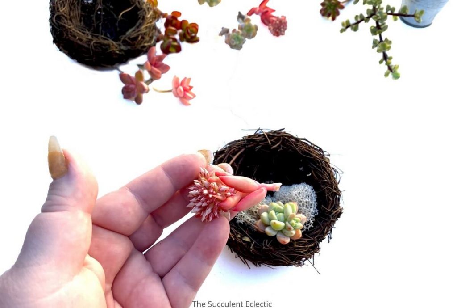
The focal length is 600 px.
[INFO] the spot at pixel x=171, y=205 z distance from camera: 15.8 inches.
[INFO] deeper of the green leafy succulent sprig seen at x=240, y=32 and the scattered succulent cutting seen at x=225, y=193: The green leafy succulent sprig.
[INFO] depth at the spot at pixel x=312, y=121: 19.8 inches.
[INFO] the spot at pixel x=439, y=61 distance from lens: 21.1 inches.
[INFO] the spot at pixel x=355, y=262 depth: 18.1 inches.
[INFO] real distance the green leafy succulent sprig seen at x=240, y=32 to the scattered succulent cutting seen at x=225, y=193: 7.8 inches.
